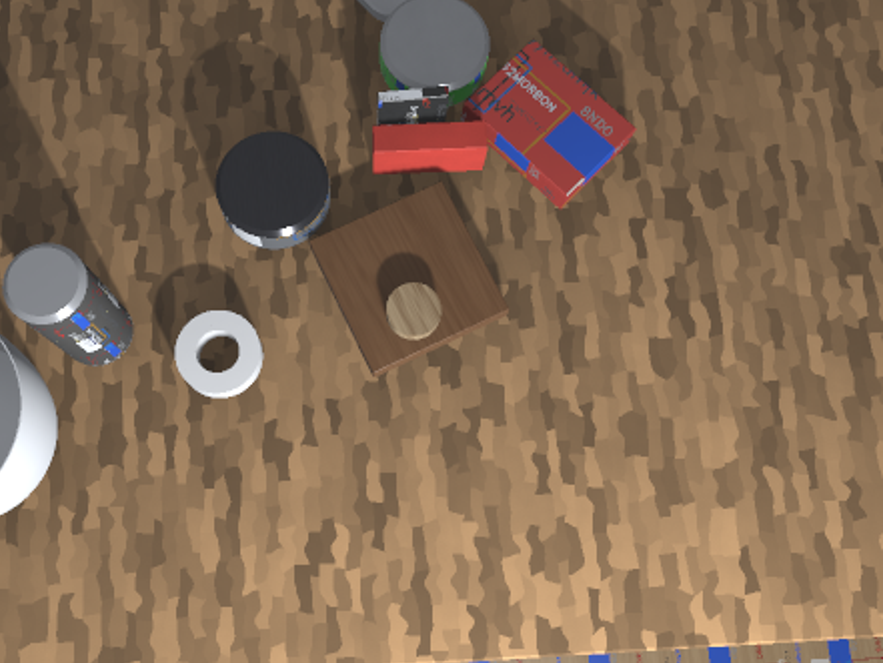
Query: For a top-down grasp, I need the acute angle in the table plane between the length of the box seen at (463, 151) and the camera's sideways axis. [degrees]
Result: about 4 degrees
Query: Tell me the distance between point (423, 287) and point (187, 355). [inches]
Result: about 7.1in
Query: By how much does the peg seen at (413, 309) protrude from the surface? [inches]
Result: about 0.5in
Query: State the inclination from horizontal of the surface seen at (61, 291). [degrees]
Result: about 1 degree
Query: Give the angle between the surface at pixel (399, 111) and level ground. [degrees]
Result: about 89 degrees
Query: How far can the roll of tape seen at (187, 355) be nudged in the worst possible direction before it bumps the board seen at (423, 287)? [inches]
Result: about 2.5in
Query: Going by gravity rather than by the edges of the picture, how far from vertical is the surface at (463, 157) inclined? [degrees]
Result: about 2 degrees
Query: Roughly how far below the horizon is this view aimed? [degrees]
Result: about 76 degrees
